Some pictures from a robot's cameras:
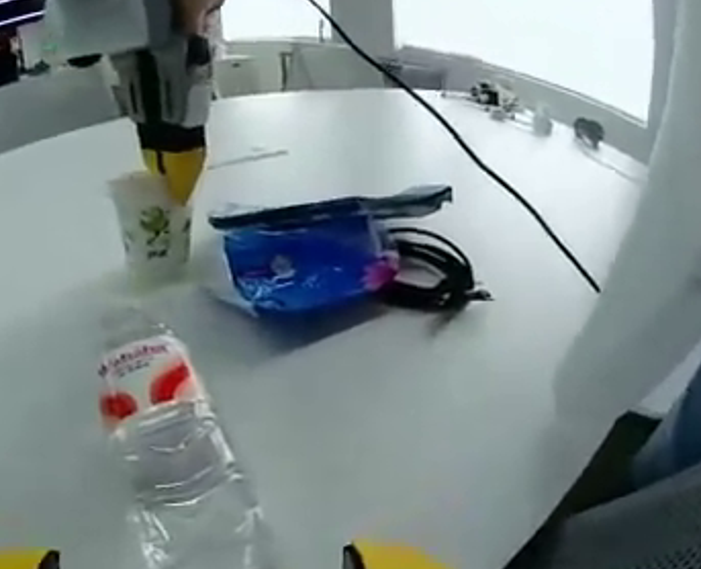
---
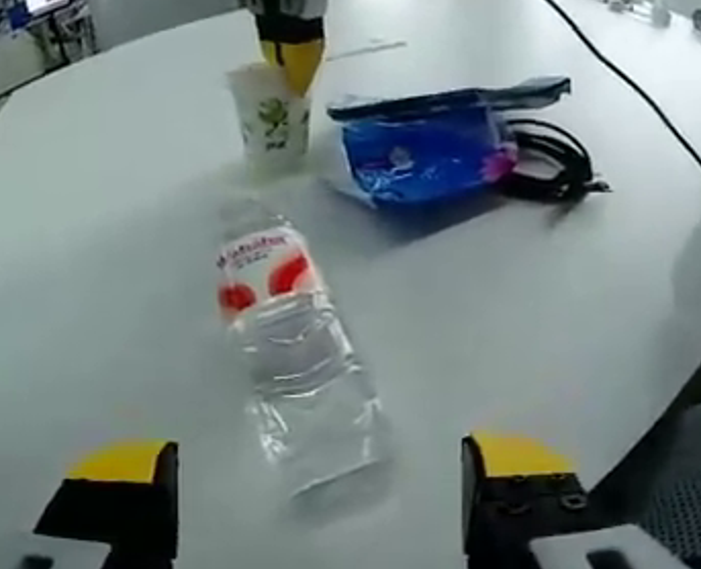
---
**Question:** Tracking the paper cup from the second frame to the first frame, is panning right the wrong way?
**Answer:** yes

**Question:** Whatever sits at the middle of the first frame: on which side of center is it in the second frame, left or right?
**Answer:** right

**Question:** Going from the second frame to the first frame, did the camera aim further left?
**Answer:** no

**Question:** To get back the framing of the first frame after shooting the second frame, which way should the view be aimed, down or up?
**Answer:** up

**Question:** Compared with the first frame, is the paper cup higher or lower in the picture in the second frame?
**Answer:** higher

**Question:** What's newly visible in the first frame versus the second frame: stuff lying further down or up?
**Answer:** up

